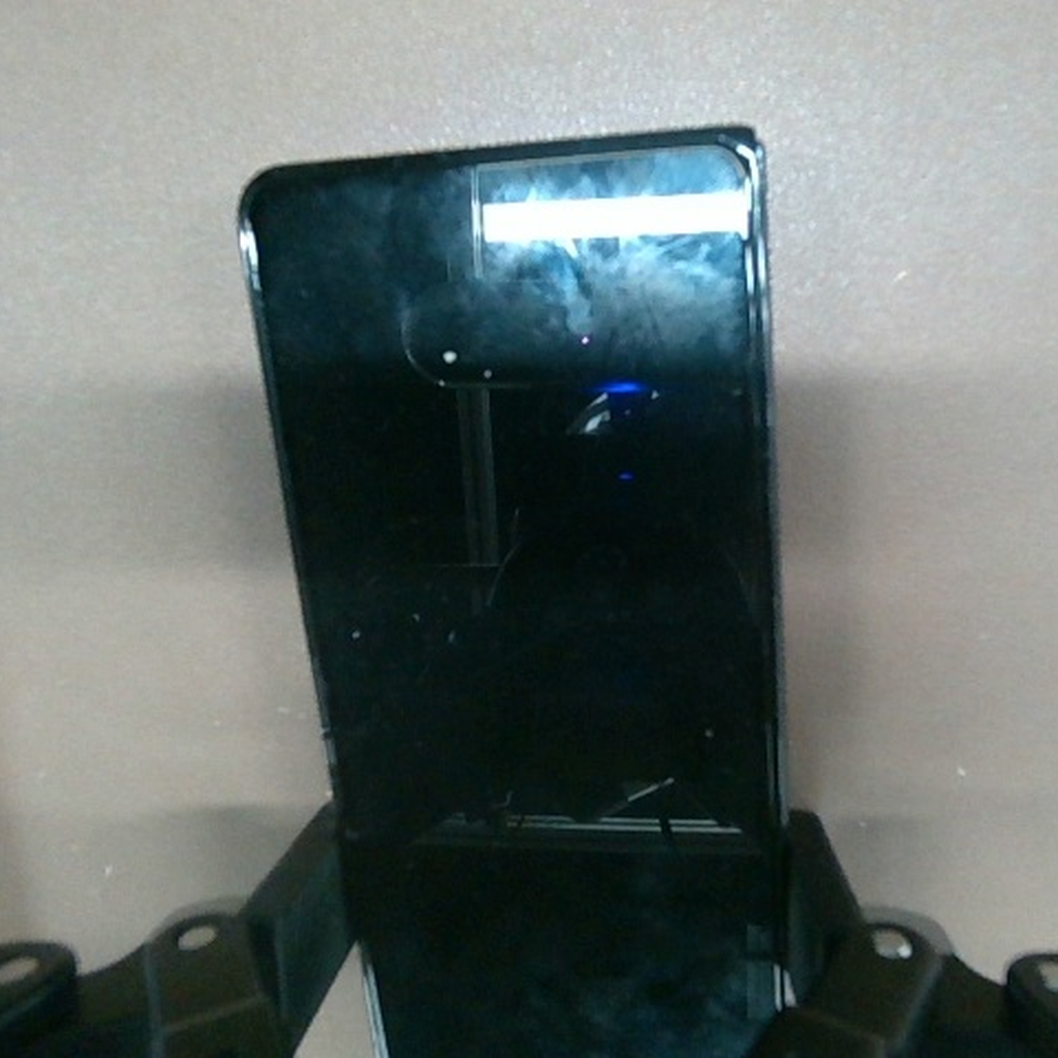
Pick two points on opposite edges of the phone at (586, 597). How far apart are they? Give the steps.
Physical span ~ 7.1 cm
Opposite edges: (302, 608), (777, 590)
Span in pixels = sqrt((777 - 302)**2 + (608 - 590)**2) = 475 px
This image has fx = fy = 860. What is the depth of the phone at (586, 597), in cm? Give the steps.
Distance = focal length * physical span / span in pixels = 860 * 7.1 / 475 = 12.9 cm
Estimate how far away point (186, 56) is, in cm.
12.1
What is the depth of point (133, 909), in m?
0.15
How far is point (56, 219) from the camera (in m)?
0.13
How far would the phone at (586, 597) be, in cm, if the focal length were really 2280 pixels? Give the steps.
Distance = focal length * physical span / span in pixels = 2280 * 7.1 / 475 = 34.1 cm
